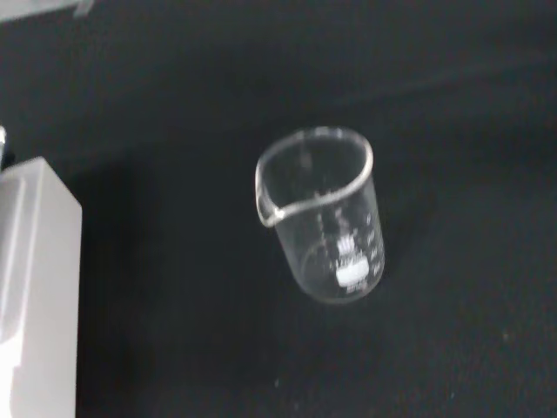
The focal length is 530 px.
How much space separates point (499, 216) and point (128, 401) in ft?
0.696

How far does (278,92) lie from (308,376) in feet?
0.797

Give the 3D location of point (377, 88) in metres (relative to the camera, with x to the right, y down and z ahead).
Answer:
(0.071, -0.090, 0.392)

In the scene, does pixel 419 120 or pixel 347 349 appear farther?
pixel 419 120

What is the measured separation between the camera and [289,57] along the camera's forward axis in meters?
0.455

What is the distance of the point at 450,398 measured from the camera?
8.87 inches

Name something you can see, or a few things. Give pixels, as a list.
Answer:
- beaker (324, 218)

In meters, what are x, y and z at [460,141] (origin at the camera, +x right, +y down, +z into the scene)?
(0.112, -0.043, 0.332)

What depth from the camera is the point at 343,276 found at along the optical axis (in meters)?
0.255

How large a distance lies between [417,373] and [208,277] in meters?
0.127

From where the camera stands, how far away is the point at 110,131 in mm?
441

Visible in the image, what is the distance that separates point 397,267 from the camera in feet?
0.910

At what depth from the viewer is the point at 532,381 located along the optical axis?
8.76 inches

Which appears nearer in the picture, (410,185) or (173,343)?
(173,343)

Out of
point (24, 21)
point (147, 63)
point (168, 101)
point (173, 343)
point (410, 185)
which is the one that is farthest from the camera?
point (24, 21)

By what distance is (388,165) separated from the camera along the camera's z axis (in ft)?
1.092

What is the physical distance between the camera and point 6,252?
264 millimetres

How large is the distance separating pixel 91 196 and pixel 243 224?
128mm
